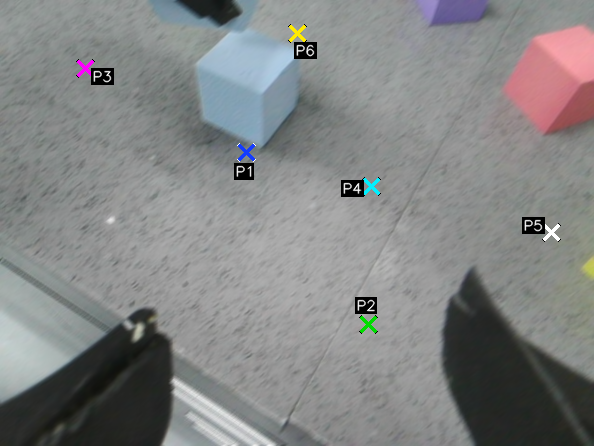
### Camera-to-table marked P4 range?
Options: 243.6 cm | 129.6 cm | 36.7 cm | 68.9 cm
36.7 cm

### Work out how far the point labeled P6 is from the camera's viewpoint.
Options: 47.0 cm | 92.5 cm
47.0 cm

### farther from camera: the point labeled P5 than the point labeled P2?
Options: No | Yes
Yes

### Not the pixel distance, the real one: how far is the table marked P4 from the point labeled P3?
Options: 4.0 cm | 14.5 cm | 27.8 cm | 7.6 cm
27.8 cm

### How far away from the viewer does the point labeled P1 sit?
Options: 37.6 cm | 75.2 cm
37.6 cm

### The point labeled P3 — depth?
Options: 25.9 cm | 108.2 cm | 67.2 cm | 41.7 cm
41.7 cm

